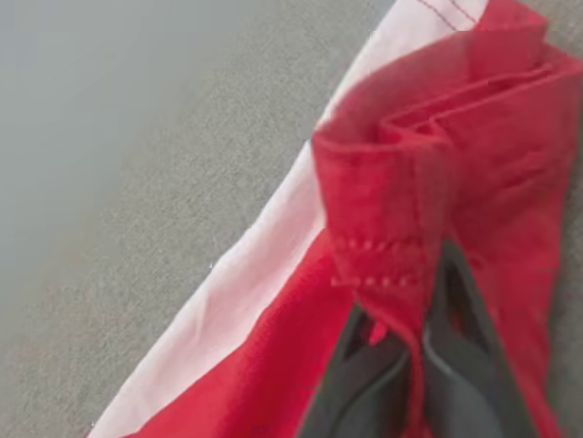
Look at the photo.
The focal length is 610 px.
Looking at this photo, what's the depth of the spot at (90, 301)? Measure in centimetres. 31.1
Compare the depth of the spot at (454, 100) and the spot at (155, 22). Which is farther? spot at (155, 22)
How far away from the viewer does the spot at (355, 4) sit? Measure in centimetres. 25.3
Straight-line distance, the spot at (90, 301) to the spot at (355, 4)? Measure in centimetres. 18.5
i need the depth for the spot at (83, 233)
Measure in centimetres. 37.4
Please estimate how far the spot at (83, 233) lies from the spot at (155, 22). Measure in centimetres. 36.1
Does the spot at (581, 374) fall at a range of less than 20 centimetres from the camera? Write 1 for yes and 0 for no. 1
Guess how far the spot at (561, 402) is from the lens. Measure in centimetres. 11.9
